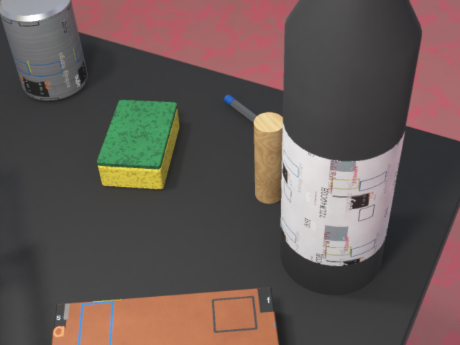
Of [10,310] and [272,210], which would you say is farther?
[272,210]

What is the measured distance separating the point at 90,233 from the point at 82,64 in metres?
0.23

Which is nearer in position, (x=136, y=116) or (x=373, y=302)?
(x=373, y=302)

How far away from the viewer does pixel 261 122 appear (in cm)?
61.6

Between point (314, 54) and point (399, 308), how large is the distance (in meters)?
0.25

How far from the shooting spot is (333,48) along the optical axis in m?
0.43

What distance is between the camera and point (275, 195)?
0.66 metres

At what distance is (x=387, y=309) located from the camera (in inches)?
22.92

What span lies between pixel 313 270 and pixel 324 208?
0.08 metres

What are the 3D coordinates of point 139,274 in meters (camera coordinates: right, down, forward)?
(-0.078, 0.088, 0.617)

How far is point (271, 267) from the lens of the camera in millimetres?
617

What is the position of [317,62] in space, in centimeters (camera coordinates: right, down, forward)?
(5.4, -6.8, 43.7)

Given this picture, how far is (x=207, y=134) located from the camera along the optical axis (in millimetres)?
743

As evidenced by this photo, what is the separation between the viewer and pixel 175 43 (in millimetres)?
2096

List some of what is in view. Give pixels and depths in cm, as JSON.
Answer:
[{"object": "cylinder", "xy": [268, 157], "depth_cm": 62.7}, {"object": "sponge", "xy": [139, 144], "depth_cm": 68.5}]

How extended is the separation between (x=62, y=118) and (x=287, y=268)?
316mm

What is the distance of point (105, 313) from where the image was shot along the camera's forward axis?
1.802 ft

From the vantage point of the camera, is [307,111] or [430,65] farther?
[430,65]
